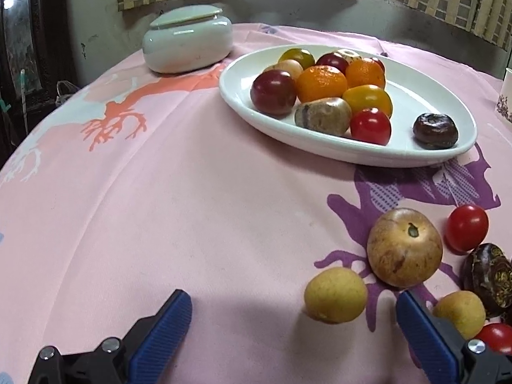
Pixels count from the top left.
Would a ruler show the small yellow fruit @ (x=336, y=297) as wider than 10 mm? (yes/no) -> yes
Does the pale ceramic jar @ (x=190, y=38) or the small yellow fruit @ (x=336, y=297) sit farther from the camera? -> the pale ceramic jar
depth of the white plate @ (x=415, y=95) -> around 266 mm
